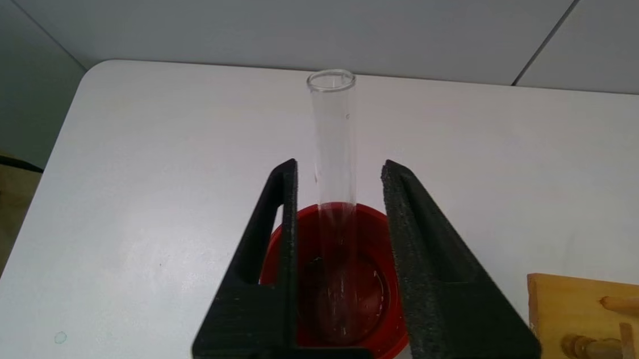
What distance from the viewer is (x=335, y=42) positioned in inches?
11.62

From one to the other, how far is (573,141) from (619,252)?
0.090 m

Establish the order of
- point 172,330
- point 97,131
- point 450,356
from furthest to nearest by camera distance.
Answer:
point 97,131 > point 172,330 > point 450,356

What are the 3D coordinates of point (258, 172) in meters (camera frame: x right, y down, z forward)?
(-0.050, -0.006, 0.303)

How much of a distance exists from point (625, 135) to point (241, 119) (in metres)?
0.314

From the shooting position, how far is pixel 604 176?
286 millimetres

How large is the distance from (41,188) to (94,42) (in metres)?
0.140

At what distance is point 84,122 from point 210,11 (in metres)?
0.161

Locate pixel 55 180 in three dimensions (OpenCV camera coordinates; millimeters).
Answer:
(-229, 1, 309)

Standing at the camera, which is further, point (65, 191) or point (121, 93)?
point (121, 93)

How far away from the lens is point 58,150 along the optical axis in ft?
1.048

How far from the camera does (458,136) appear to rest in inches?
12.00

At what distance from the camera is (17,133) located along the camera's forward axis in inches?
23.97

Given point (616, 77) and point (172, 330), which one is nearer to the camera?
point (172, 330)

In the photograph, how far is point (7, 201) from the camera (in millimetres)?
1171

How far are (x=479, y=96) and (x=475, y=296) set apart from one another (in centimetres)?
28.0

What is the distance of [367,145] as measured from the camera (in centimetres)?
30.6

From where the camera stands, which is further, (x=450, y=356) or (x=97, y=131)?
(x=97, y=131)

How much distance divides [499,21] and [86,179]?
1.136 feet

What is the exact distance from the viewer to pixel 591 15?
241mm

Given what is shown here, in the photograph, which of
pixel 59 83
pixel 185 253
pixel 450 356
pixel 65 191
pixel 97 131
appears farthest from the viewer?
pixel 59 83

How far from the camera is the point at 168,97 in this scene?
0.335m

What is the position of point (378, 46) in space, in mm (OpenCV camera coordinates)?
(47, -106, 293)
